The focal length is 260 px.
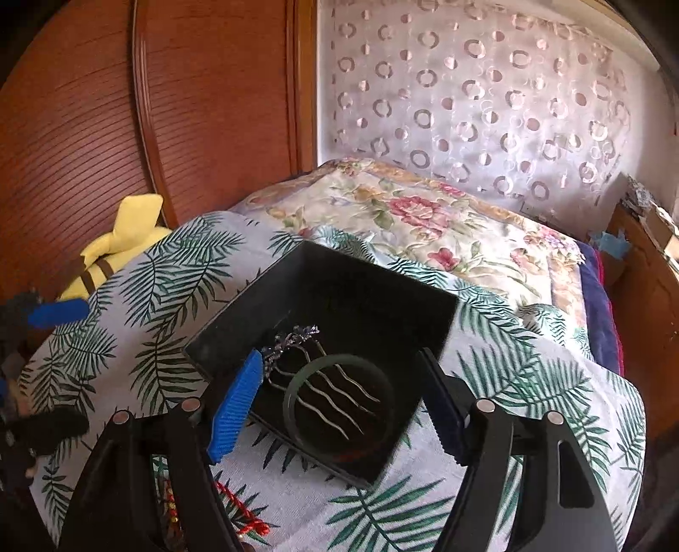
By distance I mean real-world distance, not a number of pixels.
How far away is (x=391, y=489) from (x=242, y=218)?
0.36 metres

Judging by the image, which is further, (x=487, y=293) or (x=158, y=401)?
(x=487, y=293)

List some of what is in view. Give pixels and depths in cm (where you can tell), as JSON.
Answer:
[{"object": "jewelled hair comb", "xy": [293, 340], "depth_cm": 18.6}, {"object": "black box", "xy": [238, 336], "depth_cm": 16.8}, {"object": "green bangle", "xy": [293, 395]}]

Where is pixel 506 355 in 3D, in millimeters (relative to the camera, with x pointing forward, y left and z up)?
(187, -146, -60)

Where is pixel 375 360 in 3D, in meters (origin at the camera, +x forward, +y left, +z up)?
(0.175, -0.026, -0.051)

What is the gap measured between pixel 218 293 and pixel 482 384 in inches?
9.95

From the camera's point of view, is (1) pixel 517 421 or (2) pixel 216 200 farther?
(2) pixel 216 200

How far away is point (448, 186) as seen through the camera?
1.16 meters

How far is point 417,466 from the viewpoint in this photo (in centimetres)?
13.1

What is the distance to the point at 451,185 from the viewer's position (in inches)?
67.91

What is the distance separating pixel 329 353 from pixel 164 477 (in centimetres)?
15.8

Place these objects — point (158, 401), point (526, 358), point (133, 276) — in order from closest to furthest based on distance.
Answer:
point (158, 401)
point (526, 358)
point (133, 276)

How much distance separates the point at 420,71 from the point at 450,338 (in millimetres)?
1927

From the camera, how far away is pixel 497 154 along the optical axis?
1.39m

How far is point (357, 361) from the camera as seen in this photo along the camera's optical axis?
0.17 meters

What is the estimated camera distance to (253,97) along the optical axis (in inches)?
32.08

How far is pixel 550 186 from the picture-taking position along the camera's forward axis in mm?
1268

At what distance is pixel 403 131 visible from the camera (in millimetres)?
1657
